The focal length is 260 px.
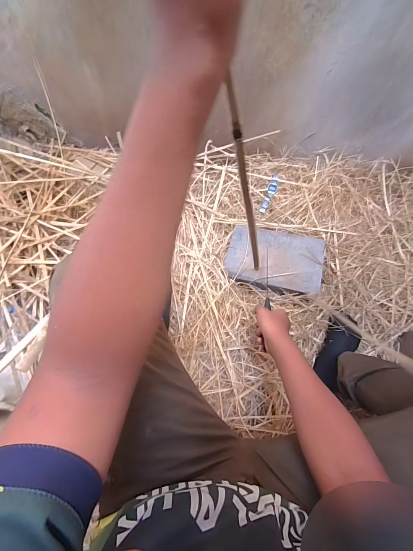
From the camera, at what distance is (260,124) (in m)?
0.88

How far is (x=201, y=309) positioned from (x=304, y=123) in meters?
0.69

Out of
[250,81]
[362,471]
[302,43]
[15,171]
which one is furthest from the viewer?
[15,171]

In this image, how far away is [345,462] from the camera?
1.000 feet

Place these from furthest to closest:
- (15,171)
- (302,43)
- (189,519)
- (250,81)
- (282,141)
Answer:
(15,171) → (282,141) → (250,81) → (302,43) → (189,519)

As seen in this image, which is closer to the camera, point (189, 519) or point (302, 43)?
point (189, 519)

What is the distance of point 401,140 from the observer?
79.9 cm

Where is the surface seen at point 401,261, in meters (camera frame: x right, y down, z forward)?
(0.602, -0.042, 0.796)

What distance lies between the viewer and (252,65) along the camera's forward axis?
772 mm

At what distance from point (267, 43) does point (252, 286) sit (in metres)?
0.69

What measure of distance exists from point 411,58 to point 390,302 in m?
0.63

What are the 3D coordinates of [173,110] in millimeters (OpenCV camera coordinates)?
(-20, -98, 154)

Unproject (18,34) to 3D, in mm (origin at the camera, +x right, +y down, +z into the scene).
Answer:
(-572, -733, 784)

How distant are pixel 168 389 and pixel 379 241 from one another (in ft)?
2.62

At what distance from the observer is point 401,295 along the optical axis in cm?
75.5

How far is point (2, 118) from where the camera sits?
1075 mm

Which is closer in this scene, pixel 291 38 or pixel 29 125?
pixel 291 38

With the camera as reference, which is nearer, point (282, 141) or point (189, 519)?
point (189, 519)

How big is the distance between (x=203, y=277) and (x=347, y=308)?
443mm

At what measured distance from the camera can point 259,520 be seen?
24.5 cm

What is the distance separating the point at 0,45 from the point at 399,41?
1178 millimetres

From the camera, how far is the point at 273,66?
778 millimetres

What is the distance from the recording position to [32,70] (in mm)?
879
